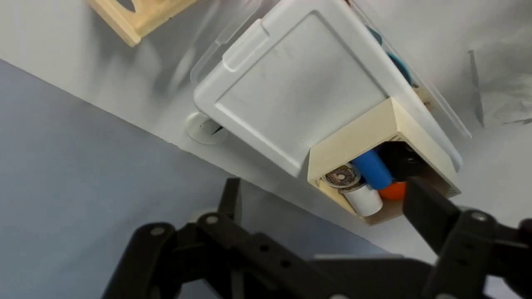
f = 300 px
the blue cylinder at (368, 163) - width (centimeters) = 3
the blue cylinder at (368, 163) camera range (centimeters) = 35
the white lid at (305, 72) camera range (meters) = 0.34
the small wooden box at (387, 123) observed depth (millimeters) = 329
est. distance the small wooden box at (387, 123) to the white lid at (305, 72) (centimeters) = 11
